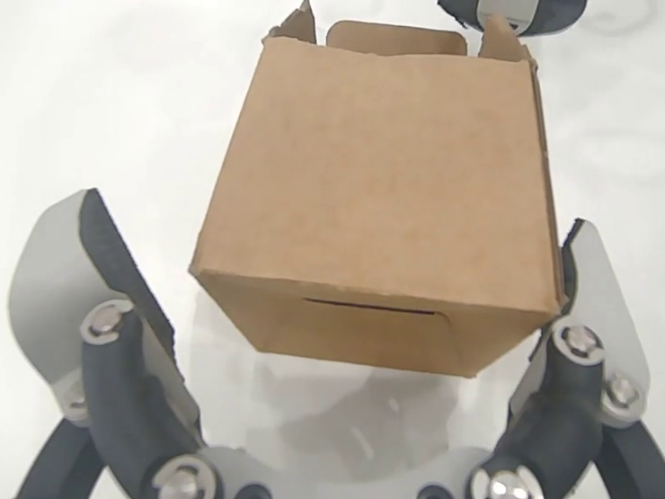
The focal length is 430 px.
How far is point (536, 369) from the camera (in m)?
0.083
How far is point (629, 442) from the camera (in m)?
0.074
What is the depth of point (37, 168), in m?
0.208
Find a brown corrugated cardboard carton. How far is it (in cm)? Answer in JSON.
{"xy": [382, 220], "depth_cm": 9.8}
